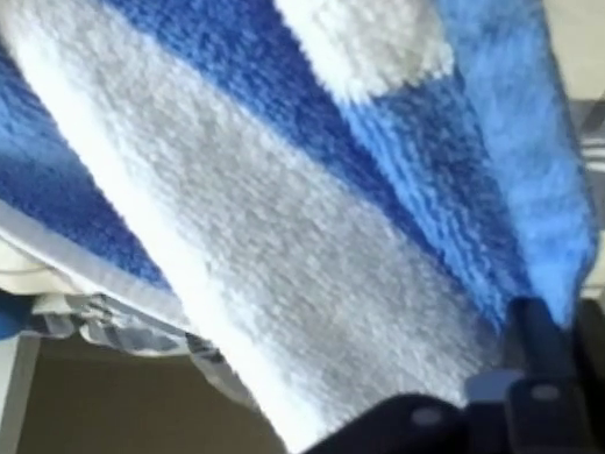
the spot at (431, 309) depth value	17 cm.
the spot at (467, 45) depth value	16 cm.
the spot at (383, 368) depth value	17 cm.
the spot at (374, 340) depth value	17 cm.
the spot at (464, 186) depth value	16 cm.
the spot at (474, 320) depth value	17 cm.
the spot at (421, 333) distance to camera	17 cm.
